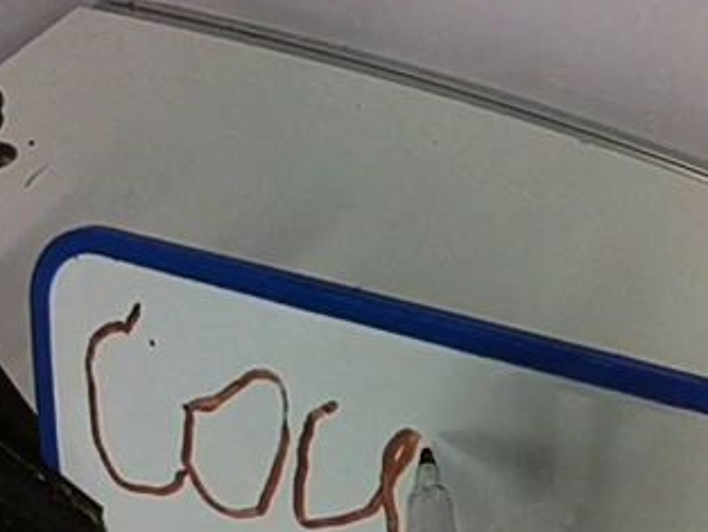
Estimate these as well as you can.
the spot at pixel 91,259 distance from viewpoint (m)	0.173
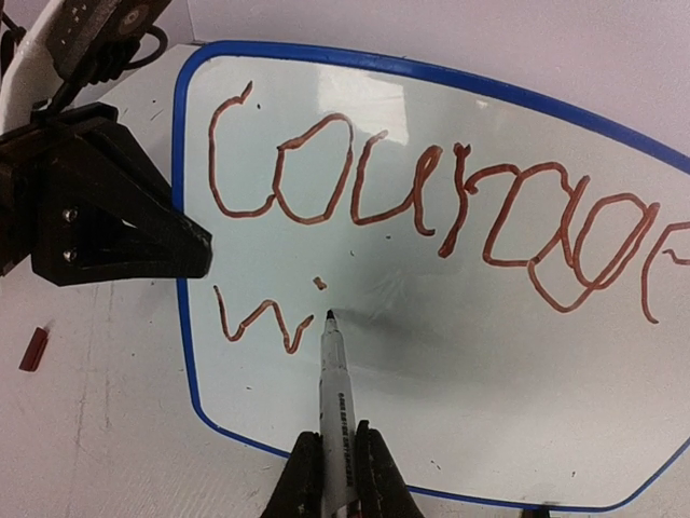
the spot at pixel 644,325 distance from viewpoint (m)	0.115
